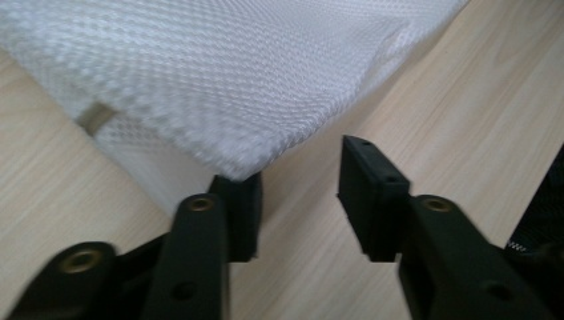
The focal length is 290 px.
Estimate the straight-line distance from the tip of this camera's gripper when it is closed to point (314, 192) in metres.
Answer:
0.050

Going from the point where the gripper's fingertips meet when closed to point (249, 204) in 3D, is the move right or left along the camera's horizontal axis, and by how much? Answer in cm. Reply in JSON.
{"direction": "left", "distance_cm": 1.9}

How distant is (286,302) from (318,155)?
0.256ft

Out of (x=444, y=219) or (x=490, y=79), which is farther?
(x=490, y=79)

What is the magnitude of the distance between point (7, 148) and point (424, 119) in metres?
0.227

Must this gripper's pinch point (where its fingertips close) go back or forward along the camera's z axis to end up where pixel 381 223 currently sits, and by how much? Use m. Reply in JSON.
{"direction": "back", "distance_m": 0.033}

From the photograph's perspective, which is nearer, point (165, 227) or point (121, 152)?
point (121, 152)

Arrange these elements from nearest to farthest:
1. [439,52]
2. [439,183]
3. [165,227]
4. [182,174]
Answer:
[182,174] → [165,227] → [439,183] → [439,52]

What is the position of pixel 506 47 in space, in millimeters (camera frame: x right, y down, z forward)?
(158, -80, 202)

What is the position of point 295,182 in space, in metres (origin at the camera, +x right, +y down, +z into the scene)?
(0.007, 0.012, 0.158)

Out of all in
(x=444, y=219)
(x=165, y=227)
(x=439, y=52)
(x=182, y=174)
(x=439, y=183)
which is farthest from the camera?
(x=439, y=52)

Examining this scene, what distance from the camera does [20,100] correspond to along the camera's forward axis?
0.146 metres

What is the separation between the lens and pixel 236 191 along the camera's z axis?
85mm

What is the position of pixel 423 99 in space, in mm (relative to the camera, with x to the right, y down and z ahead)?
(89, -38, 182)

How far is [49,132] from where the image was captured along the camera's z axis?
145 mm

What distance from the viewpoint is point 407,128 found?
0.575ft

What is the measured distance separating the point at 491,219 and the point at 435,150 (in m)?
0.052

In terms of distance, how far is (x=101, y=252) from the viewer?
60mm

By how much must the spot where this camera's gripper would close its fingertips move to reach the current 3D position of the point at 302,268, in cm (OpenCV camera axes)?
(0.1, 5.4, 3.6)

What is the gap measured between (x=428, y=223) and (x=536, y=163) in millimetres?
176

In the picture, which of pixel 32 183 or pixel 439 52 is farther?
pixel 439 52

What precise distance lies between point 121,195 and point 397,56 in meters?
0.174

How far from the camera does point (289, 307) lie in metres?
0.143

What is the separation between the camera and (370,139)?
6.69 inches

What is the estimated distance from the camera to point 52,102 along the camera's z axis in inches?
5.82

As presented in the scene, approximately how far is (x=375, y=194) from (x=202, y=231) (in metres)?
0.045

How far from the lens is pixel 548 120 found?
19.3 centimetres
